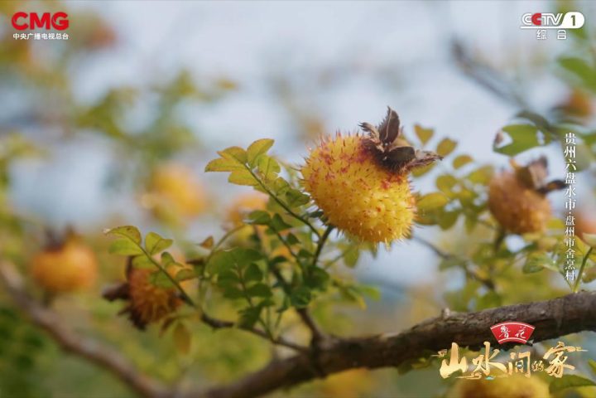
### How far is the thin twig at pixel [283, 203] from where the picture was taken?
Its depth is about 315 mm.

